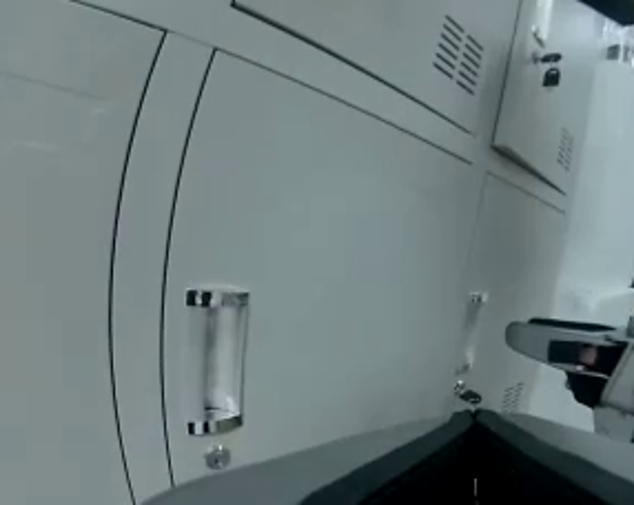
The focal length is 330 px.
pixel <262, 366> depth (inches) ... 10
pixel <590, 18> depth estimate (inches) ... 16
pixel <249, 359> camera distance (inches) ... 10
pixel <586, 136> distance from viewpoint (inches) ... 19
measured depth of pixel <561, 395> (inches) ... 20
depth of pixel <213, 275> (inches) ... 9
